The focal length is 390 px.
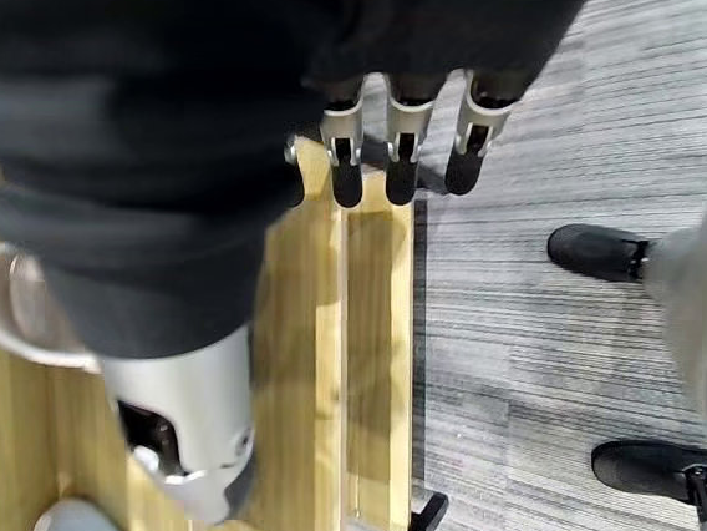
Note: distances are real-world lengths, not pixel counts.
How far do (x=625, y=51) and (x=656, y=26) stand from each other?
40 millimetres

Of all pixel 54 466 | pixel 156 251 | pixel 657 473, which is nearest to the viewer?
pixel 156 251

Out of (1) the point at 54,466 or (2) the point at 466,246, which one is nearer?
(1) the point at 54,466

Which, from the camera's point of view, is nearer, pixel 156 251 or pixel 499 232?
pixel 156 251

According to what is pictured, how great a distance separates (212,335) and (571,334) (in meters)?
0.610

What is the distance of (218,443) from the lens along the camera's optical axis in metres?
0.067

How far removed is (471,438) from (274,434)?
0.338 metres

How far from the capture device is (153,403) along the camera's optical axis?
0.195 ft

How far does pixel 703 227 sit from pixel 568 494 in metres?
0.491

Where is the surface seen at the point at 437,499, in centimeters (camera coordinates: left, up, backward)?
(-13.8, -38.4, -64.2)

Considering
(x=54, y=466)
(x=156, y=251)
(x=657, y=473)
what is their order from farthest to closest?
(x=657, y=473) → (x=54, y=466) → (x=156, y=251)

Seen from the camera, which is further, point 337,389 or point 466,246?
point 466,246

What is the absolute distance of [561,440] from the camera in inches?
22.56

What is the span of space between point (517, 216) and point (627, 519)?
43.6 cm

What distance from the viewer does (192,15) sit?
0.040 meters

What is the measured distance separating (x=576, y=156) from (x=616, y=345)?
0.259m

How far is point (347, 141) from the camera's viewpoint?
5.59 inches

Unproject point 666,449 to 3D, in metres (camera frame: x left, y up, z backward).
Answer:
(-0.389, -0.229, -0.505)

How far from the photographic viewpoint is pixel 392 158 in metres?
0.169

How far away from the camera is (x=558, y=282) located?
1.885 ft

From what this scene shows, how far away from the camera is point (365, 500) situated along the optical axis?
600mm

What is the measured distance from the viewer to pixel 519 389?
1.965 feet

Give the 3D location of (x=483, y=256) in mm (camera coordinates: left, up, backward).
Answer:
(-201, 14, -622)
